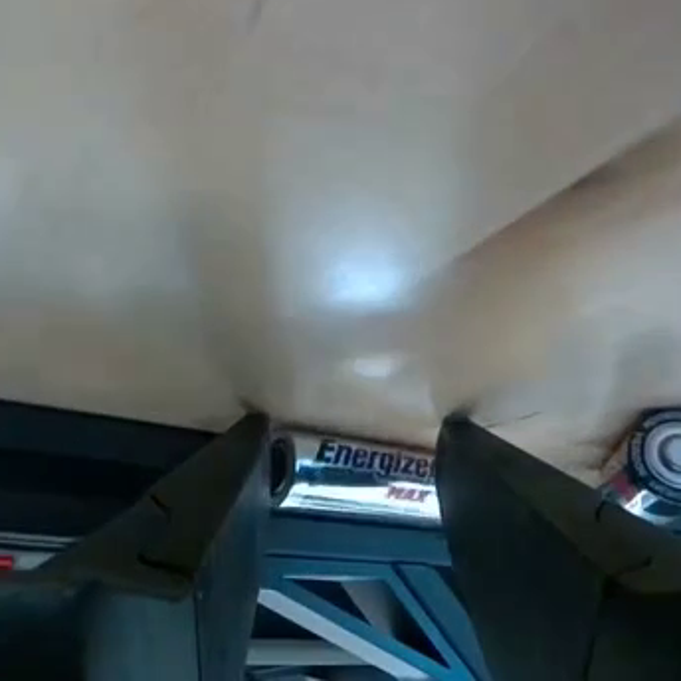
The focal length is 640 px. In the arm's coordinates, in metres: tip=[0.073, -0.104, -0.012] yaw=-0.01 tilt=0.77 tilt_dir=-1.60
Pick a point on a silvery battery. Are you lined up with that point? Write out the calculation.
Silvery battery: pixel (357, 480)
Where the gripper would land, going straight down: (357, 411)
Error right in the image: about 0.001 m
Error up in the image: about -0.008 m
Image right, in the arm's axes = (cos(yaw), sin(yaw)) = (cos(-0.01), sin(-0.01)) = (1.000, -0.010)
Image up, in the arm's axes = (-sin(yaw), cos(yaw)) = (0.010, 1.000)
Move = error right * image right + error up * image up = 0.001 * (1.000, -0.010) + (-0.008) * (0.010, 1.000) = (0.001, -0.008) m
New position = tip + move = (0.073, -0.104) + (0.001, -0.008) = (0.074, -0.112) m
Length of the move = sqrt(0.001^2 + (-0.008)^2) = 0.008 m
Lined up (within 0.02 m)? 0.008 < 0.02, so yes
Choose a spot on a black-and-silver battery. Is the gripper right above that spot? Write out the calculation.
Black-and-silver battery: pixel (670, 466)
Where the gripper would land, going straight down: (357, 411)
Error right in the image: about 0.049 m
Error up in the image: about 0.006 m, ignoring height (the point only appears below the landing spot because of the viewpoint)
Image right, in the arm's axes = (cos(yaw), sin(yaw)) = (cos(-0.01), sin(-0.01)) = (1.000, -0.010)
Image up, in the arm's axes = (-sin(yaw), cos(yaw)) = (0.010, 1.000)
Move = error right * image right + error up * image up = 0.049 * (1.000, -0.010) + 0.006 * (0.010, 1.000) = (0.049, 0.006) m
New position = tip + move = (0.073, -0.104) + (0.049, 0.006) = (0.122, -0.098) m
Length of the move = sqrt(0.049^2 + 0.006^2) = 0.049 m
Lined up (within 0.02 m)? 0.049 >= 0.02, so no
